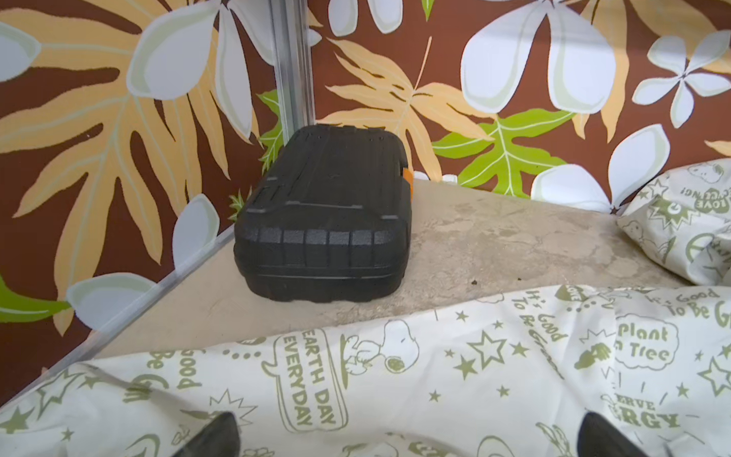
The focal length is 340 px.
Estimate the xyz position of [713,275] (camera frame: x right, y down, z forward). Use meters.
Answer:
(0.325, 0.041, 0.278)

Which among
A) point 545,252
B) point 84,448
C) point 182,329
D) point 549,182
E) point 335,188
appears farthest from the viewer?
point 549,182

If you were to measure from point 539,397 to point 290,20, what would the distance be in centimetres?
48.9

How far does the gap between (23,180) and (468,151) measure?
0.45 metres

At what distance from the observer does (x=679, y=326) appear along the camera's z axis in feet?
0.69

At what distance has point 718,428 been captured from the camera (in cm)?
18.2

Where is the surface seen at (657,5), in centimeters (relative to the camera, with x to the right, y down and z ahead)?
(31.5, -22.5, 33.8)

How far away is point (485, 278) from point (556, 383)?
12.3cm

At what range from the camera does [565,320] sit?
0.24 m

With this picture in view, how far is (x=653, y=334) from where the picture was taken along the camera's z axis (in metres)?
0.21

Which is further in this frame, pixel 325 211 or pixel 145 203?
pixel 145 203

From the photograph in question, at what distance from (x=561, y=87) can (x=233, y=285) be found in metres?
0.43

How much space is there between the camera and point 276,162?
1.181ft

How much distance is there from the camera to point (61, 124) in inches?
10.94

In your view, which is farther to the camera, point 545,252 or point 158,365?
point 545,252

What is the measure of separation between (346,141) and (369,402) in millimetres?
276

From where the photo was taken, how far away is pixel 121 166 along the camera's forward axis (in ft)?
1.06

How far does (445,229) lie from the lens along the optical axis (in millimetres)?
381

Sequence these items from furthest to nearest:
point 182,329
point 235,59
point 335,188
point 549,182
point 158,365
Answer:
point 549,182, point 235,59, point 335,188, point 182,329, point 158,365

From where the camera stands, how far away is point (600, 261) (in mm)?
331

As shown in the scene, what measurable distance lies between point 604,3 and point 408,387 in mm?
429

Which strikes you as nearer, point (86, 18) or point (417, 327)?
point (417, 327)

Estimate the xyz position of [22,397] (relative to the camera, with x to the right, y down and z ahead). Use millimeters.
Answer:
(-178, 84, 201)
